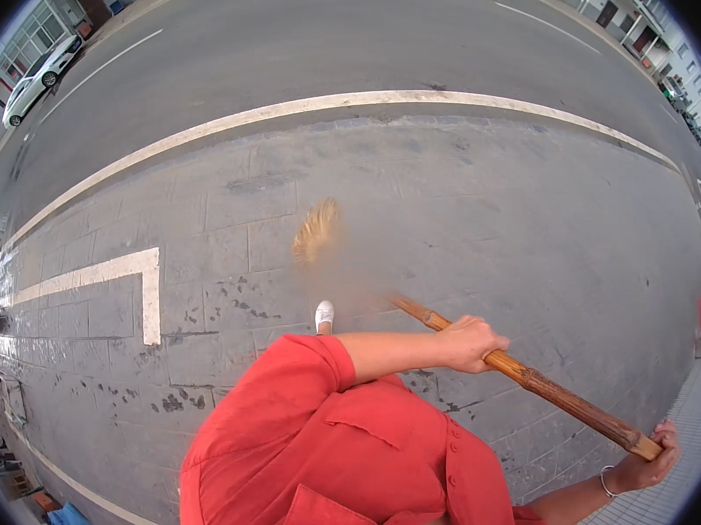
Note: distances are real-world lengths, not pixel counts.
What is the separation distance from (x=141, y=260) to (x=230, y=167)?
89.7 cm

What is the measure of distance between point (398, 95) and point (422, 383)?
2.063 m

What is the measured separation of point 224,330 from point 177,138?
1.666m

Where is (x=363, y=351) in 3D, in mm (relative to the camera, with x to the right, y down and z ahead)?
(18, 121, 352)

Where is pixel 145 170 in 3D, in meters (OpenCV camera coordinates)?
(-1.737, -0.802, 1.710)

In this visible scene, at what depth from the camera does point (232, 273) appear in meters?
1.428

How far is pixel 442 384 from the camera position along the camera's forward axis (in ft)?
4.167

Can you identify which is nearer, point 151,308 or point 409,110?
point 151,308

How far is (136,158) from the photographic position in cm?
172.2

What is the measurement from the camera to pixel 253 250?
4.795ft

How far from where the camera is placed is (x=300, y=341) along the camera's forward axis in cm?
32.8

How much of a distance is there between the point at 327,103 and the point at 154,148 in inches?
60.08

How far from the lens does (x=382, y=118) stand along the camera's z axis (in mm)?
1758

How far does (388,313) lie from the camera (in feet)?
4.411

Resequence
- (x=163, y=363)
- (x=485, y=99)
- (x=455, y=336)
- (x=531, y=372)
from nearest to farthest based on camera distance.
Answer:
(x=531, y=372) → (x=455, y=336) → (x=163, y=363) → (x=485, y=99)

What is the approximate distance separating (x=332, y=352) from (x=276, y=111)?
1996 millimetres

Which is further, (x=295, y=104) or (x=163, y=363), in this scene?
(x=295, y=104)

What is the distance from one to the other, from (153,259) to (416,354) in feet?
5.868

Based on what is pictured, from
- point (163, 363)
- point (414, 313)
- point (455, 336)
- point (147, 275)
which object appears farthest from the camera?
point (147, 275)

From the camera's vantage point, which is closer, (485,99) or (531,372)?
(531,372)

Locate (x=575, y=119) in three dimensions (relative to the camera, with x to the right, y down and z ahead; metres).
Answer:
(2.563, -1.646, 1.922)

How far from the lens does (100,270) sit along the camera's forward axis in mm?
1446

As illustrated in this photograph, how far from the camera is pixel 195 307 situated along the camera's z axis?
1371 millimetres
